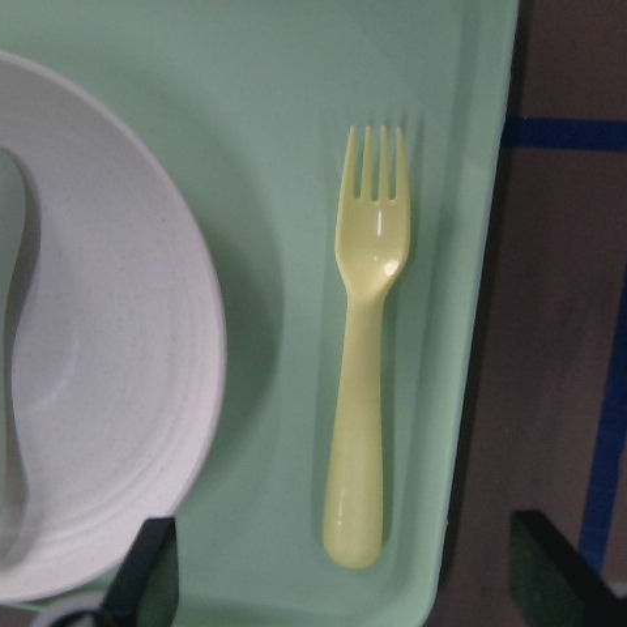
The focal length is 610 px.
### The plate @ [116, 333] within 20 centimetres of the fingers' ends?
yes

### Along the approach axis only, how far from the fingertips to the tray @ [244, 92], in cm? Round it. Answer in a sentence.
Only counting the approach direction, the tray @ [244, 92] is forward of the fingertip plane by 7 centimetres.

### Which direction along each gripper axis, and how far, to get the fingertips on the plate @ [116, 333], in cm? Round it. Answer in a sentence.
The gripper should go 8 centimetres left, 4 centimetres up and 7 centimetres forward.

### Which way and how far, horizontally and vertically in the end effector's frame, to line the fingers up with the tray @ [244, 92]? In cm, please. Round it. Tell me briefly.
It's 3 centimetres left and 13 centimetres up.

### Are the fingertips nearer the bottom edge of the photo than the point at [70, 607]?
No.

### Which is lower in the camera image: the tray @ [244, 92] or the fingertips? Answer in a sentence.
The fingertips are lower in the camera image.

